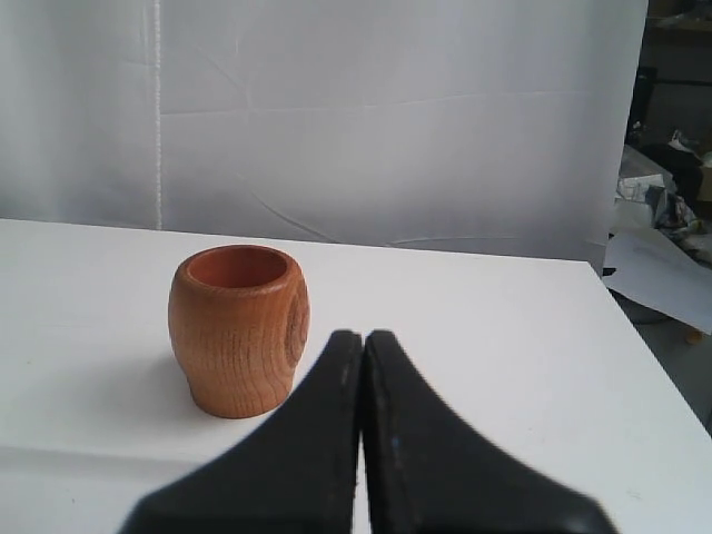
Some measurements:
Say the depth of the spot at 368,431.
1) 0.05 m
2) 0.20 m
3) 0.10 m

3) 0.10 m

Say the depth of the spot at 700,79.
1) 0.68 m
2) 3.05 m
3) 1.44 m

2) 3.05 m

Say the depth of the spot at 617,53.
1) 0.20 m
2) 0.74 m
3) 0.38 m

2) 0.74 m

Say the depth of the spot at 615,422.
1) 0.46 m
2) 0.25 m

1) 0.46 m

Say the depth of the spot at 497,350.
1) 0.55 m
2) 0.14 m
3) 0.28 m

1) 0.55 m

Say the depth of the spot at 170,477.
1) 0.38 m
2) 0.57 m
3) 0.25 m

1) 0.38 m

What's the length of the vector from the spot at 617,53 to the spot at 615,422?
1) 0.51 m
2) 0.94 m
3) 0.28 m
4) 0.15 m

1) 0.51 m

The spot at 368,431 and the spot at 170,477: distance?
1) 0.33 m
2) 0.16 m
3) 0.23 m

1) 0.33 m

